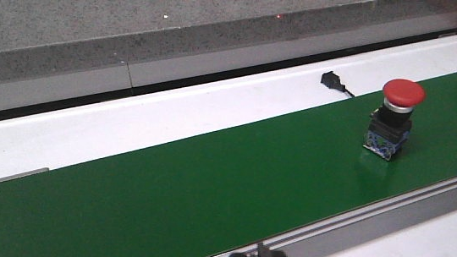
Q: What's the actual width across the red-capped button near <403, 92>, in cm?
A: Roughly 3.6 cm.
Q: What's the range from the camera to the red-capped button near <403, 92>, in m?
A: I'd estimate 0.380 m.
